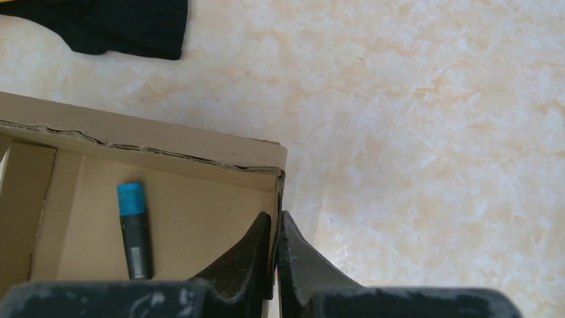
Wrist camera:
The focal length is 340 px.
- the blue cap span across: 0.026 m
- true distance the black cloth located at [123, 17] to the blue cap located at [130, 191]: 0.201 m
